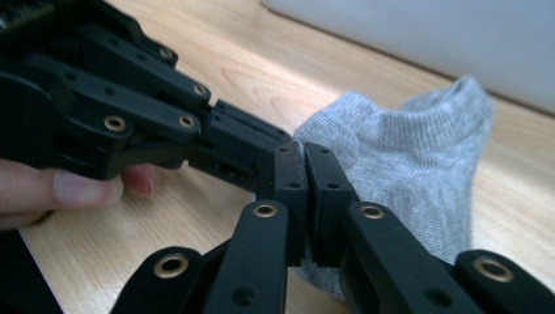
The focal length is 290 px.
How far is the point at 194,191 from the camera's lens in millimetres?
138

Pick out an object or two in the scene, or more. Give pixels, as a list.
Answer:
- sock (405, 162)

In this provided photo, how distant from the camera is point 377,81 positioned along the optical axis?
16.9 cm

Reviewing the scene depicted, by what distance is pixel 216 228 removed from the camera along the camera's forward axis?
12.7 centimetres

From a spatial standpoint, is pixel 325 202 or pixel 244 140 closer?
pixel 325 202

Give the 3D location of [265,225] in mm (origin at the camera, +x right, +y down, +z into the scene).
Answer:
(-3, 15, 61)

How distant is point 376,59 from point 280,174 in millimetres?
136

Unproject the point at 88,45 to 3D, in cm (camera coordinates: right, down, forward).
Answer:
(-6.6, -3.9, 9.8)

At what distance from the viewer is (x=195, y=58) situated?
20.0 cm

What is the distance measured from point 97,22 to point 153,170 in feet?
0.231

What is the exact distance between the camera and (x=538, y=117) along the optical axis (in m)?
0.144

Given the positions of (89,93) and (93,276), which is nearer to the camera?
(89,93)

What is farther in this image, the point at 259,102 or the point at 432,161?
the point at 259,102

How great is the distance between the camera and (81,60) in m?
0.101

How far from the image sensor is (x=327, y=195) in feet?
0.225

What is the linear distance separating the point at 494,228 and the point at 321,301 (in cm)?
7.7

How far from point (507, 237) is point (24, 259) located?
20.6cm

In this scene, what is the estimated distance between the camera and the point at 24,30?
0.080 metres
